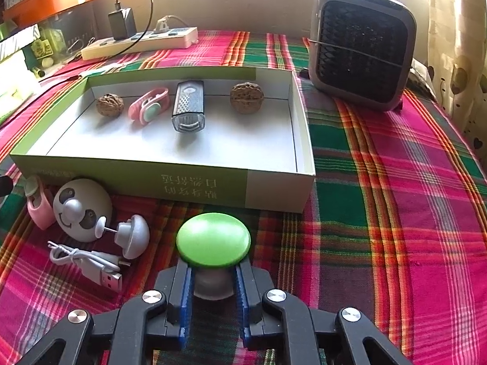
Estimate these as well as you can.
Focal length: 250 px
Q1. If you index the photo as a matrix with rows counted from the top, does the grey desk heater at (360, 52) sit in a later row than the pink clip at (148, 109)?
A1. no

Q2. In a mirrored, selfie-style preview of this shot, which way from the panda-faced fan at (83, 209) is the green-capped knob at (213, 238): left or right?
A2. left

Q3. Of the two ends of the x-interval covering the black light at (188, 111) and the grey desk heater at (360, 52), which, right or left, is set by the black light at (188, 111)?
A3. left

Q4. If the green-capped knob at (213, 238)'s image x-coordinate (increasing rightward) were mistakenly reported using the panda-faced fan at (83, 209)'s, would the value be too large or too small?
A4. too small

Q5. Starting above the black light at (188, 111), does the gripper need to move left in the image to reach the grey desk heater at (360, 52)?
A5. no

